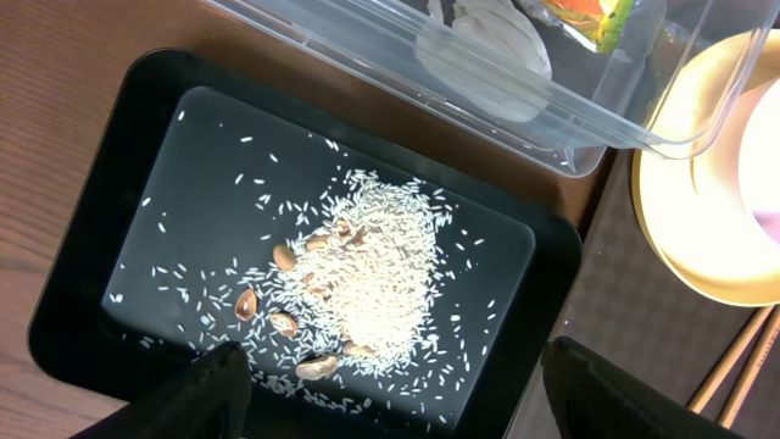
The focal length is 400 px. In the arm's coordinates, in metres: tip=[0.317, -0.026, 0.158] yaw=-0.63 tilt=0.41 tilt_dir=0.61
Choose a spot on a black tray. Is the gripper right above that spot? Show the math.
Black tray: at (82, 349)
Spot straight below the gripper: (356, 254)
Error right in the picture ≈ -0.163 m
Error up in the picture ≈ -0.055 m
Picture right, in the arm's axes = (cos(yaw), sin(yaw)) = (cos(-0.63), sin(-0.63)) = (0.808, -0.589)
Picture up, in the arm's axes = (-sin(yaw), cos(yaw)) = (0.589, 0.808)
Move = error right × picture right + error up × picture up = -0.163 × (0.808, -0.589) + (-0.055) × (0.589, 0.808) = (-0.164, 0.052) m
New position = tip + move = (0.317, -0.026) + (-0.164, 0.052) = (0.153, 0.026) m
Length of the move = √((-0.164)² + 0.052²) = 0.172 m
Lined up (within 0.02 m)? 0.172 ≥ 0.02, so no
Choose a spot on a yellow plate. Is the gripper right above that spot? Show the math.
Yellow plate: at (705, 251)
Spot straight below the gripper: (356, 254)
Error right in the picture ≈ 0.253 m
Error up in the picture ≈ -0.001 m
Picture right, in the arm's axes = (cos(yaw), sin(yaw)) = (cos(-0.63), sin(-0.63)) = (0.808, -0.589)
Picture up, in the arm's axes = (-sin(yaw), cos(yaw)) = (0.589, 0.808)
Move = error right × picture right + error up × picture up = 0.253 × (0.808, -0.589) + (-0.001) × (0.589, 0.808) = (0.204, -0.150) m
New position = tip + move = (0.317, -0.026) + (0.204, -0.150) = (0.521, -0.176) m
Length of the move = √(0.204² + (-0.150)²) = 0.253 m
Lined up (within 0.02 m)? 0.253 ≥ 0.02, so no
